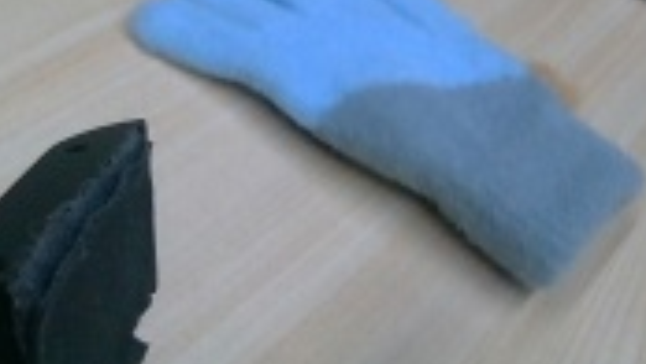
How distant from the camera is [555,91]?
0.239 meters

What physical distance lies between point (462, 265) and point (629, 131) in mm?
85

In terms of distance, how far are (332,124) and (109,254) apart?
109 millimetres

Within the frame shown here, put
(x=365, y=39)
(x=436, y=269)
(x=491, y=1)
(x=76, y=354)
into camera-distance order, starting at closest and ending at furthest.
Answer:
(x=76, y=354), (x=436, y=269), (x=365, y=39), (x=491, y=1)

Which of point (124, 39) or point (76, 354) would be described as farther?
point (124, 39)

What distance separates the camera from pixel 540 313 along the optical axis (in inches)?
7.27

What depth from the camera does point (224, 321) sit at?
162mm

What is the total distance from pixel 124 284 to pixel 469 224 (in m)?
0.104

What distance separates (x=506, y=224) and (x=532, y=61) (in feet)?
0.286

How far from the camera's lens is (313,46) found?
0.205 metres

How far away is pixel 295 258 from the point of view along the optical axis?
176mm

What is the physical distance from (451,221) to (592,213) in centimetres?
3.3

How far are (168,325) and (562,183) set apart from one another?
0.312 ft

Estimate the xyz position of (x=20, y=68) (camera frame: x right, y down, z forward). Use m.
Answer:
(-0.070, -0.026, 0.187)

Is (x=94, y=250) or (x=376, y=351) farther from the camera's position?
(x=376, y=351)

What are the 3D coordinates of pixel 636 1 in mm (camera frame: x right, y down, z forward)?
(116, -67, 289)

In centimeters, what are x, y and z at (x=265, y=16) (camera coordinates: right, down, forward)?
(-1.5, -4.4, 20.9)

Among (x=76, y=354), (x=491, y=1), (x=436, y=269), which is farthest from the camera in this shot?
(x=491, y=1)

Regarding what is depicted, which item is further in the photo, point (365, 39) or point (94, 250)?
point (365, 39)

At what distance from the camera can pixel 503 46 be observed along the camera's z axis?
0.247 m

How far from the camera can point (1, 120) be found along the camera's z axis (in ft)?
0.579

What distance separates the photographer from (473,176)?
0.180m

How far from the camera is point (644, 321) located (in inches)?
7.56
